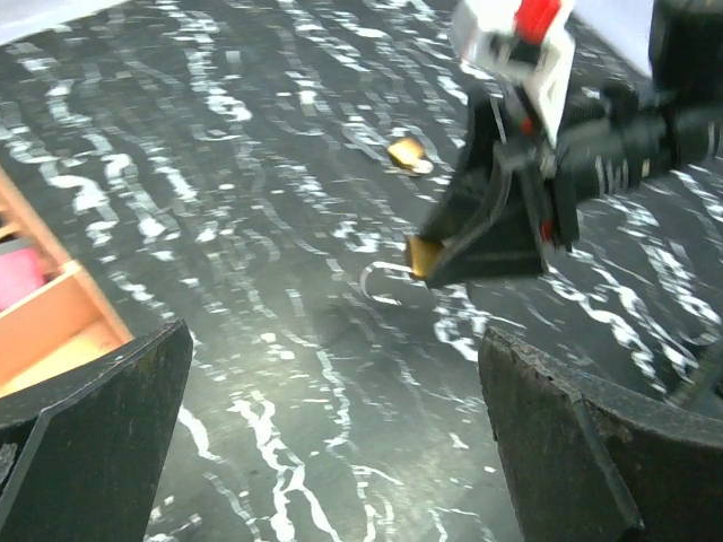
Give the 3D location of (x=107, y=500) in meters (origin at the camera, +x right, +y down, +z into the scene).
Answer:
(-0.052, 0.047, 0.095)

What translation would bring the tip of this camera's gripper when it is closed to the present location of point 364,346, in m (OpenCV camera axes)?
(0.012, 0.047, 0.283)

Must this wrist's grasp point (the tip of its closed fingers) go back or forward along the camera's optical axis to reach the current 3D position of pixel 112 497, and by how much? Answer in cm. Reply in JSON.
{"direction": "back", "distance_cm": 5.2}

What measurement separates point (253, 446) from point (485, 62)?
0.31 meters

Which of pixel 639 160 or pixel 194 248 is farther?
pixel 194 248

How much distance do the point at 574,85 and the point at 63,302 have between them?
25.63 inches

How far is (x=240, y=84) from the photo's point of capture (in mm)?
518

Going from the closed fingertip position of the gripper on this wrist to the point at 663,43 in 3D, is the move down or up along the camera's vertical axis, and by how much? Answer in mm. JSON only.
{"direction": "up", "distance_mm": 126}

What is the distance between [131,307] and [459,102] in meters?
0.43

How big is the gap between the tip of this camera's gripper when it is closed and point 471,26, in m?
0.17

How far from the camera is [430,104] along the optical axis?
57.7 cm

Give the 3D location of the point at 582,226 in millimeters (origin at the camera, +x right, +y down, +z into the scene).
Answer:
(248, -50, 560)

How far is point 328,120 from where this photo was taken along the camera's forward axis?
528mm

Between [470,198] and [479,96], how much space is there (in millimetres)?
71

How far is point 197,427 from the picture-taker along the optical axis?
0.37 m

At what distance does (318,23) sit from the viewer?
586 millimetres

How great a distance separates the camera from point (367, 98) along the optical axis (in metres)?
0.56

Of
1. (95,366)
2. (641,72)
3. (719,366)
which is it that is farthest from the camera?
(641,72)

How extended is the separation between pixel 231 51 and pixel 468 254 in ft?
1.25

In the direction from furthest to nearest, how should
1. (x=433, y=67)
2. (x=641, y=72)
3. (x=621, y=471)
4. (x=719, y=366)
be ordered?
1. (x=641, y=72)
2. (x=433, y=67)
3. (x=719, y=366)
4. (x=621, y=471)

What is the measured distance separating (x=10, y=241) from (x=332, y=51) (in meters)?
0.39

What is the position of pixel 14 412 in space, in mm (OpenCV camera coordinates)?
(-57, 23, 76)

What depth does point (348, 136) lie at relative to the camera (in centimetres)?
52.6

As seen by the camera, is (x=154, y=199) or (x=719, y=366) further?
(x=719, y=366)

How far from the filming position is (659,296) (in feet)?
1.79

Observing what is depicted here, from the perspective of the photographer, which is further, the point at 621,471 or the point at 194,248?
the point at 194,248

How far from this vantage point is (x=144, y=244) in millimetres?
417
